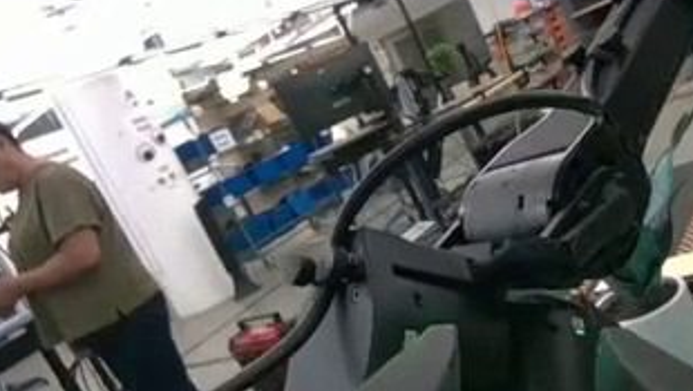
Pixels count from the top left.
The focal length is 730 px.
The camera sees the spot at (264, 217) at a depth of 18 feet.
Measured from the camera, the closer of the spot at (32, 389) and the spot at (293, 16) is the spot at (32, 389).
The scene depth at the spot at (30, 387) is 13 feet.
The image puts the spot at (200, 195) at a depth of 19 feet.
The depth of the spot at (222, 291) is 19 feet.
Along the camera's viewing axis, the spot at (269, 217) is 18 feet out.
